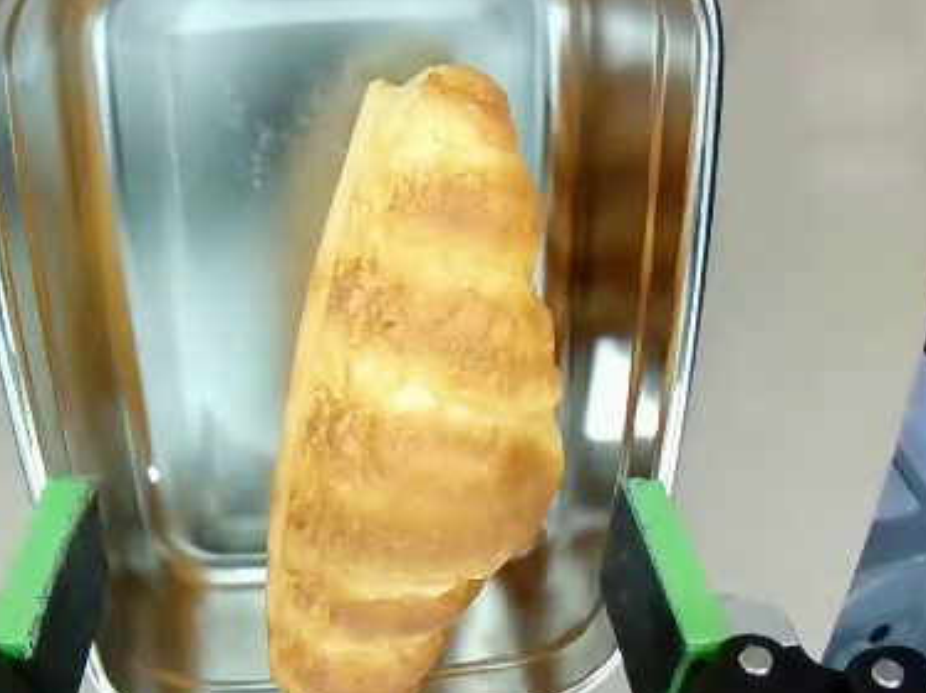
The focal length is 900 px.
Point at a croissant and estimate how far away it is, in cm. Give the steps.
Position in the image: (417, 478)
Endpoints: (290, 389), (555, 429)
Apparent size = √((555 - 290)² + (429 - 389)²) = 268 px
Physical size ≈ 4.8 cm
Depth = focal length · physical size / apparent size = 900 · 4.8 / 268 = 16.1 cm
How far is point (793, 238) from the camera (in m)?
0.214
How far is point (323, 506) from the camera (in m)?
0.153
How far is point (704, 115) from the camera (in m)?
0.145
